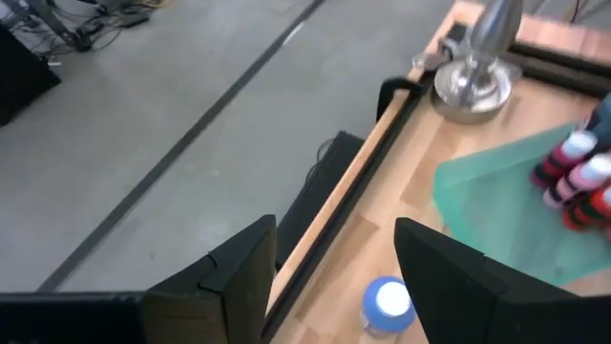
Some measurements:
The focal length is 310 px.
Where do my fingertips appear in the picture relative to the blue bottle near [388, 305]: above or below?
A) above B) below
A
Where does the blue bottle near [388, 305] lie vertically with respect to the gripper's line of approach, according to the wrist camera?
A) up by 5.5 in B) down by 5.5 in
B
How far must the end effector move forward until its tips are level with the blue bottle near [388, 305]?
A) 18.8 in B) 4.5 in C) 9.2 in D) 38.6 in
B
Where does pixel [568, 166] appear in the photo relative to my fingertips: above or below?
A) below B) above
B
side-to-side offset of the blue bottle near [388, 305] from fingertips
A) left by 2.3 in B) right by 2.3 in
B
